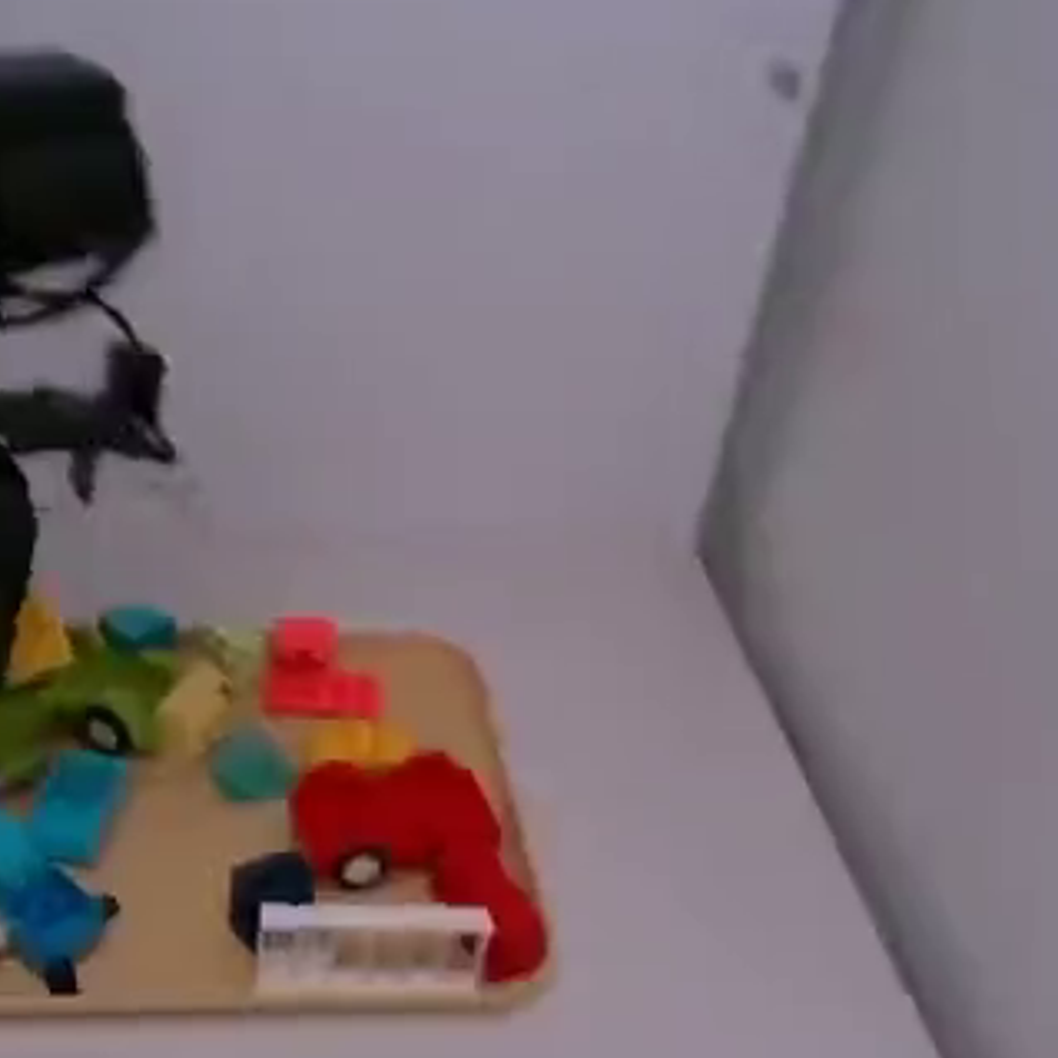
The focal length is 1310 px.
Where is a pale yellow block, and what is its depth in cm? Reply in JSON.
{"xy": [194, 708], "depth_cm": 65.8}
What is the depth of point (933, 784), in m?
0.63
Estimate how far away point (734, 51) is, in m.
0.71
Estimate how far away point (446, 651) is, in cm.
76.3
